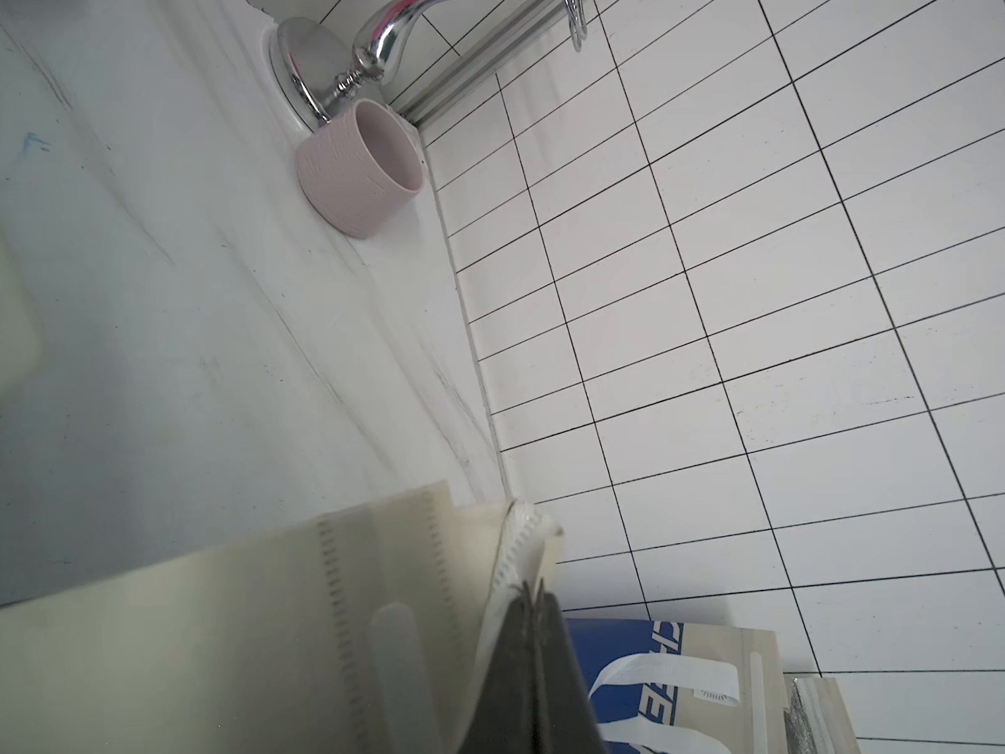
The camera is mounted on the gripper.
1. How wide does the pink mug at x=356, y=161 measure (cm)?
That'd be about 12.5 cm.
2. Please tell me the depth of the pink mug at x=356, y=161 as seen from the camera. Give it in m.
The pink mug at x=356, y=161 sits about 0.393 m away.
